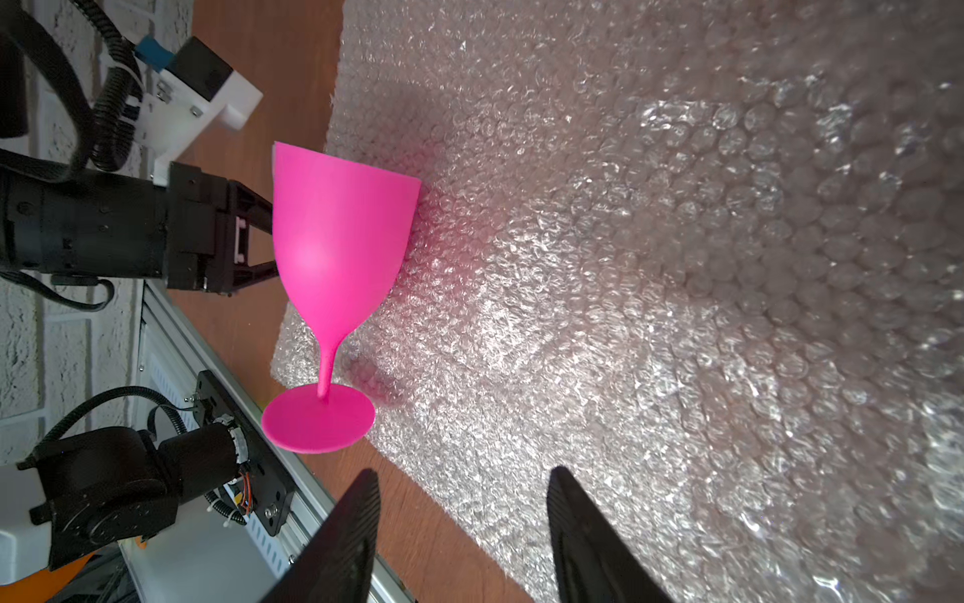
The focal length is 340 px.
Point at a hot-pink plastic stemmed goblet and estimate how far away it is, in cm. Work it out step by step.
Pixel: (343, 204)
Edges: (291, 450), (348, 161)
Size in pixels = sqrt((348 - 291)^2 + (450 - 161)^2) = 295 px
Physical size: about 16.3 cm
Distance from the camera = focal length * physical size / size in pixels = 340 * 16.3 / 295 = 18.8 cm
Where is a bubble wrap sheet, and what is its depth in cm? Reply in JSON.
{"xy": [674, 306], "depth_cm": 15.4}
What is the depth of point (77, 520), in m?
0.263
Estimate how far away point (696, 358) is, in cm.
15.2
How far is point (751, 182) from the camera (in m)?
0.136
